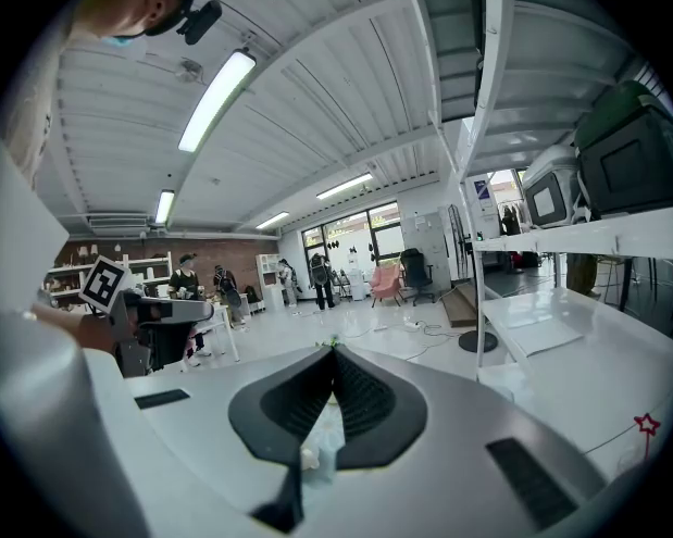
Operator: Not the pixel distance, the real one: how far is point column 469, row 297 from point column 263, row 271 (feet)?
Robot: 16.7 ft
Operator: What is the true 3D distance from point column 484, row 201 to point column 189, row 232 (feet)?
Robot: 24.7 ft
Operator: Along the viewing direction, how far away is point column 357, row 318 (feet)?
Robot: 9.9 ft
Operator: Point column 484, row 201 — depth (feet)?
Robot: 9.5 ft
Operator: From the camera's point of view, is point column 368, row 277 more than 33 ft away?
Robot: no
